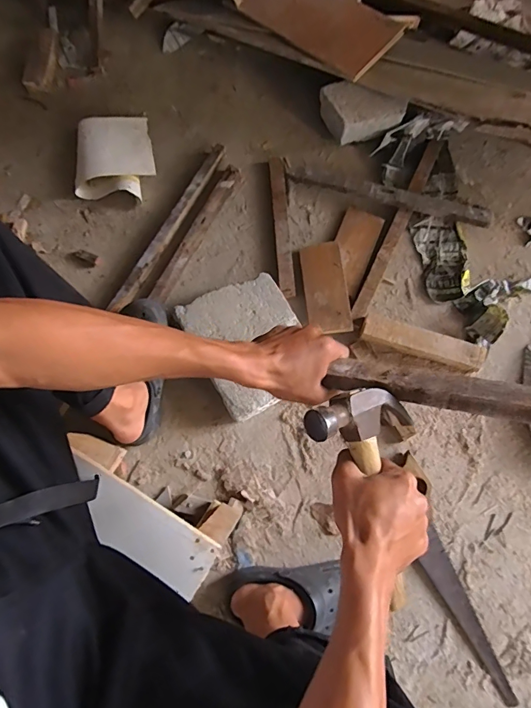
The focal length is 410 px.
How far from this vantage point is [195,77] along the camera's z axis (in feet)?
3.395

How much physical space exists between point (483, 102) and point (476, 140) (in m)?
0.123

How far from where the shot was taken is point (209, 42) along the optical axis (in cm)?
105.2

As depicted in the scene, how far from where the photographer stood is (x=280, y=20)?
95.7 cm

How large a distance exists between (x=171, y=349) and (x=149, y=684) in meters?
0.302

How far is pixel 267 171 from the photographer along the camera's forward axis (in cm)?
96.4

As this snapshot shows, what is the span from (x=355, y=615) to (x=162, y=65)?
1224mm

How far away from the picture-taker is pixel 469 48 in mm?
1042

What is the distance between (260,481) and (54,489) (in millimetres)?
413

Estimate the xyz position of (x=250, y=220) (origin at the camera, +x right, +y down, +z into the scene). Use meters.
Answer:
(-0.034, -0.298, 0.920)

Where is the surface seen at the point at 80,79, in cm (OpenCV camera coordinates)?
(-44.7, -66.4, 100.5)

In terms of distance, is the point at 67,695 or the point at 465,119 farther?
the point at 465,119

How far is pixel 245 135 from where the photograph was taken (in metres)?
0.983

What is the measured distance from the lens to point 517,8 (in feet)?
3.338

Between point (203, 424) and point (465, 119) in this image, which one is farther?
point (465, 119)

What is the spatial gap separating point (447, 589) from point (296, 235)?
0.749 m

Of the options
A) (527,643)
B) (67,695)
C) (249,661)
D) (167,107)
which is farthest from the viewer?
(167,107)

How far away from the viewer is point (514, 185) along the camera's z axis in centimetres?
95.5

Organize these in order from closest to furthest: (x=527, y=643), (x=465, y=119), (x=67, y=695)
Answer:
(x=67, y=695)
(x=527, y=643)
(x=465, y=119)

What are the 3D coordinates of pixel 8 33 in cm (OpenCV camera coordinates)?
(-63.9, -79.5, 102.9)

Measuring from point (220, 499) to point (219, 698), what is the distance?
0.394m

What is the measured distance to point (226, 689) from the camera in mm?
370

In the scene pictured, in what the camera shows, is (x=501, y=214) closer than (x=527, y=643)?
No
